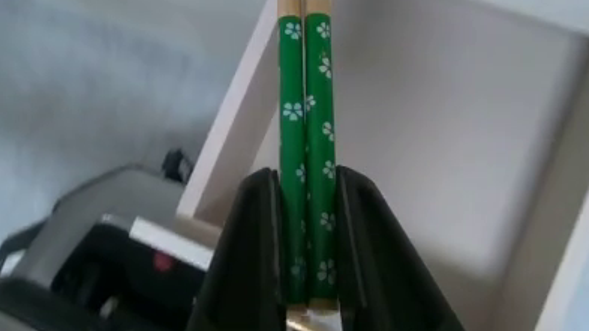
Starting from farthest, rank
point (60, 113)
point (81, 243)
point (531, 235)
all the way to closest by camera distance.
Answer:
1. point (60, 113)
2. point (81, 243)
3. point (531, 235)

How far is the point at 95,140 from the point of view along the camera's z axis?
1.008 meters

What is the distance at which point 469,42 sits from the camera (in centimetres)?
58.2

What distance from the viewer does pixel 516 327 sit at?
450 millimetres

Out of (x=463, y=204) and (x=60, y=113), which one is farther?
(x=60, y=113)

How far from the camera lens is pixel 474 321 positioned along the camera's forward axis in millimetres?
540

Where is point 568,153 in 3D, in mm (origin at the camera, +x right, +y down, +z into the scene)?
(272, -11, 499)

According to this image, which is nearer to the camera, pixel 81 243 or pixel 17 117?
pixel 81 243

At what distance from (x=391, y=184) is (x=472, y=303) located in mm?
159

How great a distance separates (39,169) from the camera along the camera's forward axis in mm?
1027

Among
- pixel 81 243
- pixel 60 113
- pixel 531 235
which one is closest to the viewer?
pixel 531 235

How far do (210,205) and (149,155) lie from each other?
0.554 meters

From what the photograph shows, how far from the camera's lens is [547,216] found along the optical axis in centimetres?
48.7

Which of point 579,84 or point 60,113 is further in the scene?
point 60,113

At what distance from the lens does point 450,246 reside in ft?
1.818

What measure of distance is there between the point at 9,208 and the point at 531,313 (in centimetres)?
103.7

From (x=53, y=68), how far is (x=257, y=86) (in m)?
0.744

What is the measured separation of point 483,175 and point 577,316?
0.466m

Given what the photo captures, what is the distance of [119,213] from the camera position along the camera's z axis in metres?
0.732

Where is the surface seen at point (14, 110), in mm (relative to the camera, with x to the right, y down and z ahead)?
(-614, -121, 1044)

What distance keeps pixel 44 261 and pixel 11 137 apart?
0.457 m

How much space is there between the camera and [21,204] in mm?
1035

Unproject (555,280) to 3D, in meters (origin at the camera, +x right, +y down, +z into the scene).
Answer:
(0.217, 0.097, 0.413)
